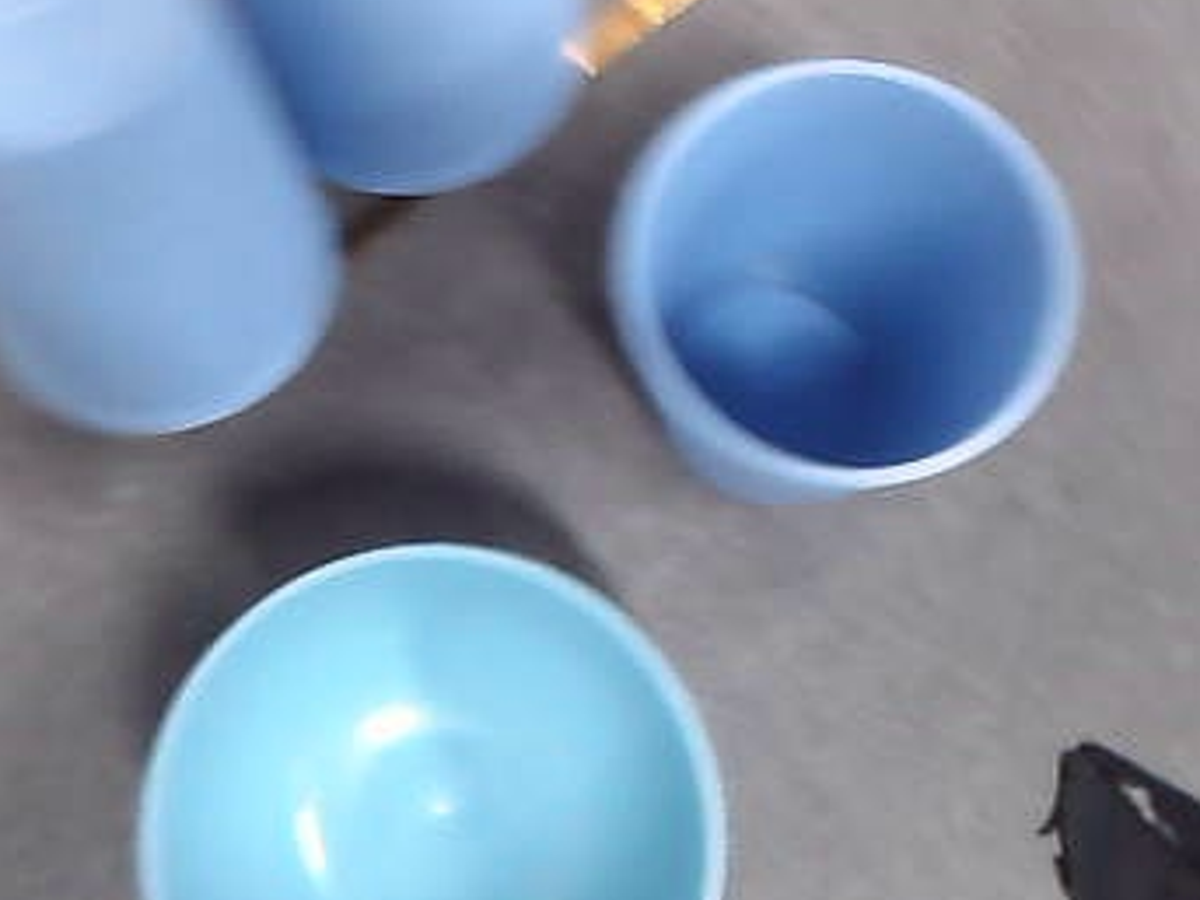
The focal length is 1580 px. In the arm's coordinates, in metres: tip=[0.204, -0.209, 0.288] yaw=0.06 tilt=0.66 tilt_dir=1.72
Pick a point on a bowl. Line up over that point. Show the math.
Bowl: at (432, 807)
Spot straight below the gripper: (546, 870)
Error right in the picture ≈ -0.026 m
Error up in the picture ≈ 0.015 m
Picture right, in the arm's axes = (cos(yaw), sin(yaw)) = (cos(0.06), sin(0.06)) = (0.998, 0.060)
Picture up, in the arm's axes = (-sin(yaw), cos(yaw)) = (-0.060, 0.998)
Move = error right * picture right + error up * picture up = -0.026 * (0.998, 0.060) + 0.015 * (-0.060, 0.998) = (-0.027, 0.013) m
Target = tip + move = (0.204, -0.209) + (-0.027, 0.013) = (0.177, -0.196) m
Length of the move = sqrt((-0.027)^2 + 0.013^2) = 0.030 m
Lined up before the move (within 0.02 m)? 0.030 >= 0.02, so no
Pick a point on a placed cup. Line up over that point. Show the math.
Placed cup: at (844, 264)
Spot straight below the gripper: (546, 870)
Error right in the picture ≈ 0.074 m
Error up in the picture ≈ 0.137 m
Picture right, in the arm's axes = (cos(yaw), sin(yaw)) = (cos(0.06), sin(0.06)) = (0.998, 0.060)
Picture up, in the arm's axes = (-sin(yaw), cos(yaw)) = (-0.060, 0.998)
Move = error right * picture right + error up * picture up = 0.074 * (0.998, 0.060) + 0.137 * (-0.060, 0.998) = (0.066, 0.141) m
Target = tip + move = (0.204, -0.209) + (0.066, 0.141) = (0.270, -0.068) m
Length of the move = sqrt(0.066^2 + 0.141^2) = 0.156 m
Lined up before the move (within 0.02 m)? 0.156 >= 0.02, so no
